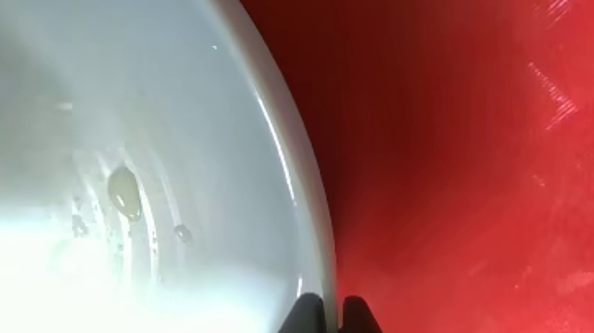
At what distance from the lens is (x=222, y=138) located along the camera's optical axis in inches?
4.06

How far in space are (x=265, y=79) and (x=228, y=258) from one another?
0.041 m

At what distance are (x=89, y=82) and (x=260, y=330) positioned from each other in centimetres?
6.4

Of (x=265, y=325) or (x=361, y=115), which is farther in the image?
(x=265, y=325)

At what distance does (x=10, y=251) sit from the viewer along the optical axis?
5.58 inches

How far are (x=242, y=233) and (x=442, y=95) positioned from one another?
4.9 centimetres

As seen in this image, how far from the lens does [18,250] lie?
0.460 feet

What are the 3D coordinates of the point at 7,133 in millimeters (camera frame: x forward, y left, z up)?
(125, 66, 8)

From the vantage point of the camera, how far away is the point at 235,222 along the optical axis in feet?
0.362

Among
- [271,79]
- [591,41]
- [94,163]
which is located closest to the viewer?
[591,41]

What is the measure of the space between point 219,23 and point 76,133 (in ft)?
0.146

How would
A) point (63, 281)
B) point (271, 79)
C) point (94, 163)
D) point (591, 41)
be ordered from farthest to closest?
point (63, 281) → point (94, 163) → point (271, 79) → point (591, 41)

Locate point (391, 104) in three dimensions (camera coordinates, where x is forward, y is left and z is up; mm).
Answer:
(92, -17, 11)

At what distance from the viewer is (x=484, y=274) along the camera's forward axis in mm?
99

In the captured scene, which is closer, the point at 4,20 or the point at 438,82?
the point at 438,82

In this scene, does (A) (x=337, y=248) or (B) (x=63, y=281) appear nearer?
(A) (x=337, y=248)

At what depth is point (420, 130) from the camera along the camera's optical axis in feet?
0.302

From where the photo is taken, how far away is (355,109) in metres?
0.095

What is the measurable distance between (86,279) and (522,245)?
0.335 feet

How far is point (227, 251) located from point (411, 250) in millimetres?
38

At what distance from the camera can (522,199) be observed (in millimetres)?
90

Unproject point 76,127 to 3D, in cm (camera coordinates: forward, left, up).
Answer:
(11.6, 4.7, 0.9)

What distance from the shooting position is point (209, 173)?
10.8 centimetres
